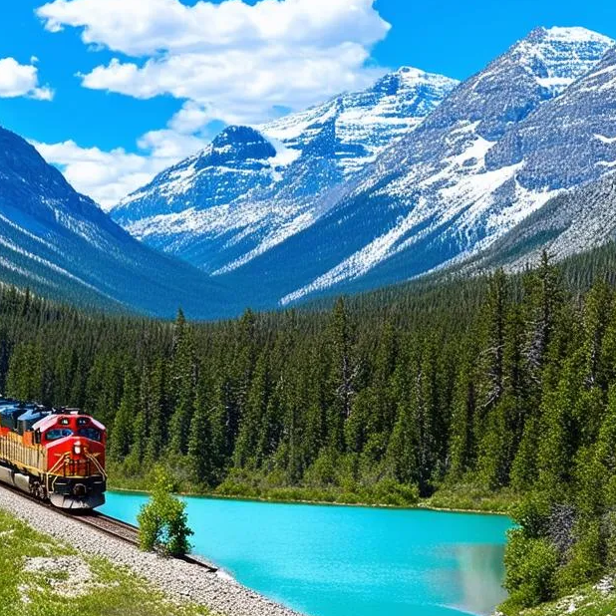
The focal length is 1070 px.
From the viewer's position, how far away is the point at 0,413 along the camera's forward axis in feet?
250

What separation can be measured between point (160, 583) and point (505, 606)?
2388cm

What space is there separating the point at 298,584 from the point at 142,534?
14.6 meters

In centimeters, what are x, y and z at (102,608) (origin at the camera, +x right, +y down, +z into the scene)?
(-789, 1152, 4133)

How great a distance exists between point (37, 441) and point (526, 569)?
3181 centimetres

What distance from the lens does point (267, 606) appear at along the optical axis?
157 ft

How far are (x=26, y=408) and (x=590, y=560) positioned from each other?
126 feet

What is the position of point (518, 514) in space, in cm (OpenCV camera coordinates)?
(1374, 1348, 7000)

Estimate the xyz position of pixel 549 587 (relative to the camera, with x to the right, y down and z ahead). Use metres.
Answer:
(14.45, 16.71, 64.21)

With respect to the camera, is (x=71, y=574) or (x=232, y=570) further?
(x=232, y=570)

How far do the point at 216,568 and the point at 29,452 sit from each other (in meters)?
17.1

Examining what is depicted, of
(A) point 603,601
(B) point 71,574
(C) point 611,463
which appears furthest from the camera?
(C) point 611,463

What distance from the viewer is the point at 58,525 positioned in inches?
2377

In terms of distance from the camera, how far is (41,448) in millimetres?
69324

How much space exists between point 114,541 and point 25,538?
6.31 metres

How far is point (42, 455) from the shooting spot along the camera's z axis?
69.3 meters

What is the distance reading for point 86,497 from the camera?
69639 mm

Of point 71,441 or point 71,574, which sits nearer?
point 71,574

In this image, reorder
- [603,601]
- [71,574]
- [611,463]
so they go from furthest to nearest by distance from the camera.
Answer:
[611,463]
[603,601]
[71,574]

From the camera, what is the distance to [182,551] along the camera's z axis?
59279 millimetres

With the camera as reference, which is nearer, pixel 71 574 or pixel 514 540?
pixel 71 574

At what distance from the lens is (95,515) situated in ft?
231

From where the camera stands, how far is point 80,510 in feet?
227
